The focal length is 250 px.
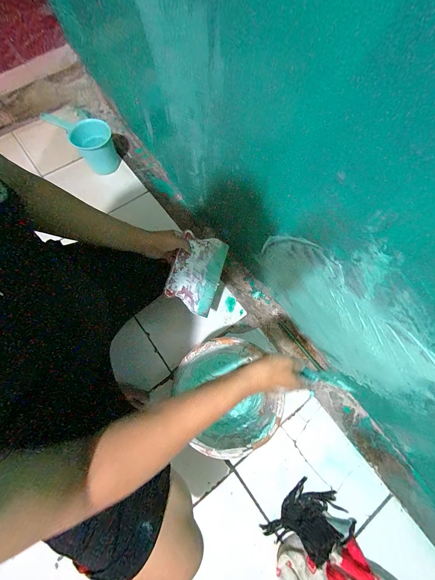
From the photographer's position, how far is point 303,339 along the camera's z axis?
29.85 inches

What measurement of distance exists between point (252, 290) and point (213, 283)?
7.49 inches

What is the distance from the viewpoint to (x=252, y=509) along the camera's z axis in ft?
2.077

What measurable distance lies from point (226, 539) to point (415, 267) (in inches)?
29.69

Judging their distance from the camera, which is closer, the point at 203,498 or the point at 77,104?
the point at 203,498

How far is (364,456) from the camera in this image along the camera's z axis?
0.681 meters

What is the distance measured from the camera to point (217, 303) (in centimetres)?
80.7

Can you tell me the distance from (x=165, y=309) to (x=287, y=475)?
57.9 centimetres

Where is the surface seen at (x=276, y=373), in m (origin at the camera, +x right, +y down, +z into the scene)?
(0.086, 0.123, 0.361)

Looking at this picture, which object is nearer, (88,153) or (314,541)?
(314,541)

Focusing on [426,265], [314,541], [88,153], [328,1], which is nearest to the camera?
[328,1]

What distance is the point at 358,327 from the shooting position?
48.9 centimetres

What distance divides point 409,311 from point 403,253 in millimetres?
98

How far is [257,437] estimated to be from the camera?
539 mm

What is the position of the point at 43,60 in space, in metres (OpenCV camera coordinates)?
(-0.741, -0.978, 1.049)

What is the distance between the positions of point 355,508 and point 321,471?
0.366 ft

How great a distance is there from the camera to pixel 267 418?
55.6 cm

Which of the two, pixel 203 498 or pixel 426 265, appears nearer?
pixel 426 265

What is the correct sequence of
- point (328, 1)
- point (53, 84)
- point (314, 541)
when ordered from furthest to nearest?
point (53, 84) > point (314, 541) > point (328, 1)

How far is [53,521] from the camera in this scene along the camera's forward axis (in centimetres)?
26.8

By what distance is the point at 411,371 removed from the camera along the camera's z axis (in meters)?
0.437

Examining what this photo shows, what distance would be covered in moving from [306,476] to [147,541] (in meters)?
0.464

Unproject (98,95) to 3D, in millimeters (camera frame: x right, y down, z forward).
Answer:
(-539, -878, 1112)
